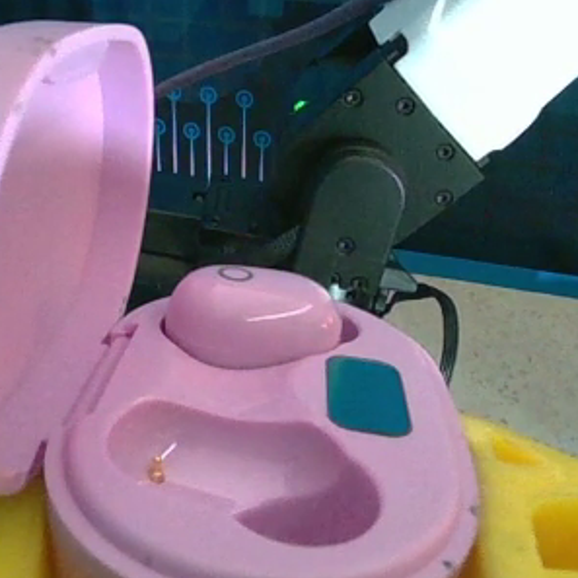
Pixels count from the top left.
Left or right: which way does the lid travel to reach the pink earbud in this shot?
Right.
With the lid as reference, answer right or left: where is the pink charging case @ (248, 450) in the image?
Right.
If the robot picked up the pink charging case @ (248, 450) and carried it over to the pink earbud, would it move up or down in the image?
Up.
